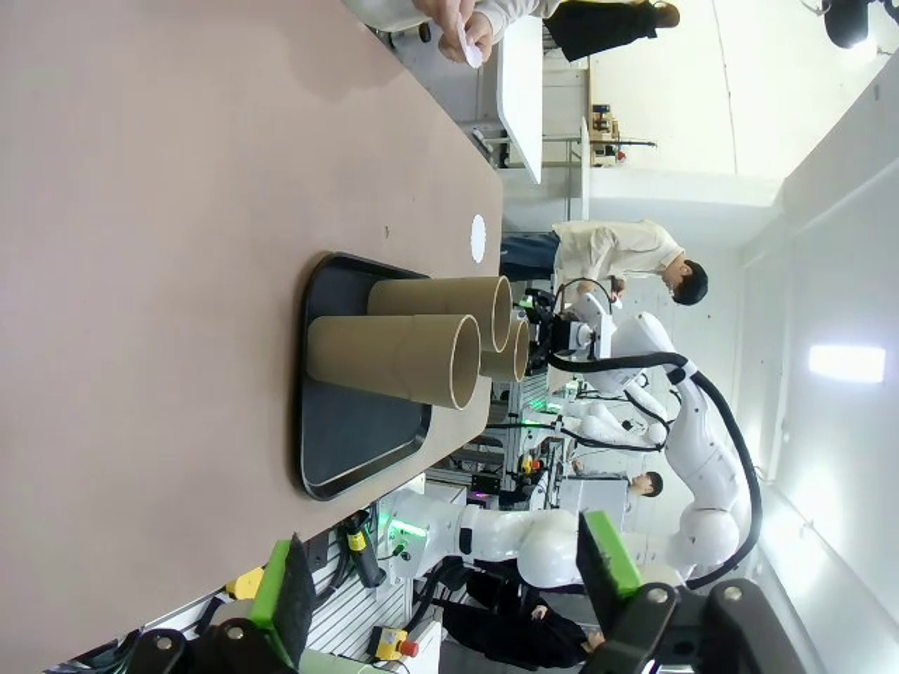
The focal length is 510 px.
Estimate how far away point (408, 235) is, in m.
0.69
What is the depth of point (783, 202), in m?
3.41
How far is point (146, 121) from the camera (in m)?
0.28
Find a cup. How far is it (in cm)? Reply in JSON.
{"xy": [423, 358], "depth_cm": 42.6}
